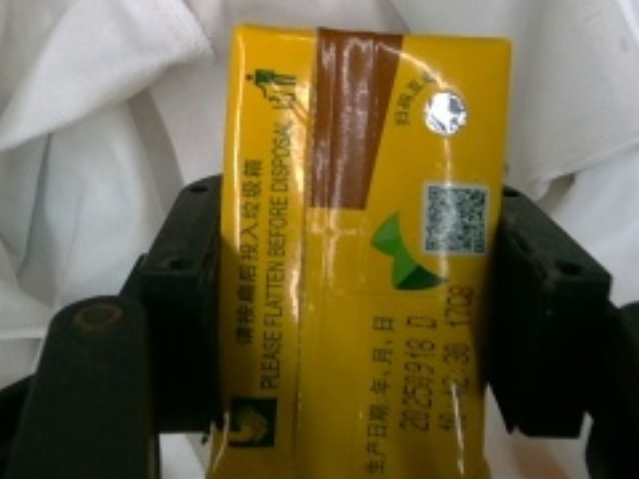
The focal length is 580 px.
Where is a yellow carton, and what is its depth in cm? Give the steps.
Location: (366, 118)
Opposite edges: (225, 253), (485, 267)
Span in pixels = √((485 − 225)² + (267 − 253)²) = 260 px
Real span ≈ 3.3 cm
Distance from the camera = focal length × real span ÷ span in pixels = 580 × 3.3 ÷ 260 = 7.4 cm
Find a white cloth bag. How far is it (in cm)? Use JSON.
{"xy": [9, 163], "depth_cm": 18.9}
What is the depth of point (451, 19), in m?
0.190
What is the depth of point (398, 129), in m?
0.070
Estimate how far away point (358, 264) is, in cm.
7.1
